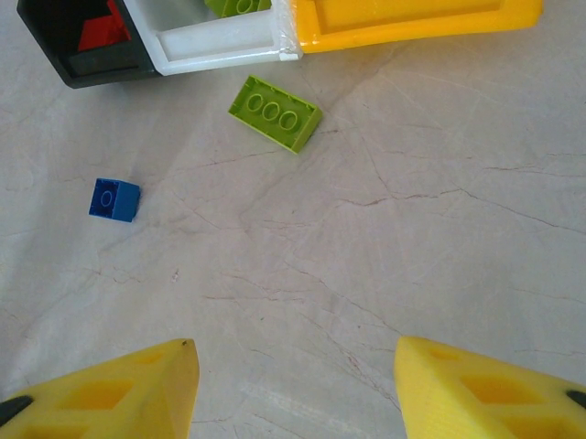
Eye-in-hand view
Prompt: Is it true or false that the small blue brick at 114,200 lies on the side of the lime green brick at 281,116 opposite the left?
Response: false

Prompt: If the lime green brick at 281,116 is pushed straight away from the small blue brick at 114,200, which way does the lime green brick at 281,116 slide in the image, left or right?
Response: right

